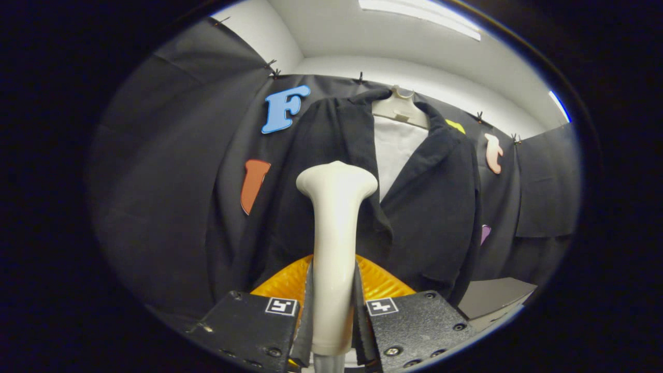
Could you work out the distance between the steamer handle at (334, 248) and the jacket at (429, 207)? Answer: The vector from the steamer handle at (334, 248) to the jacket at (429, 207) has a length of 187 millimetres.
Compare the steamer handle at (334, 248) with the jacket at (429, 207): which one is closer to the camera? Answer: Of the jacket at (429, 207) and the steamer handle at (334, 248), the one nearer the lens is the steamer handle.
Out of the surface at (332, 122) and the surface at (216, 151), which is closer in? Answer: Comparing the surface at (332, 122) with the surface at (216, 151), the nearer to the camera is the surface at (332, 122).
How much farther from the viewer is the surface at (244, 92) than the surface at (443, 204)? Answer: The depth of the surface at (244, 92) exceeds that of the surface at (443, 204) by 362 millimetres.
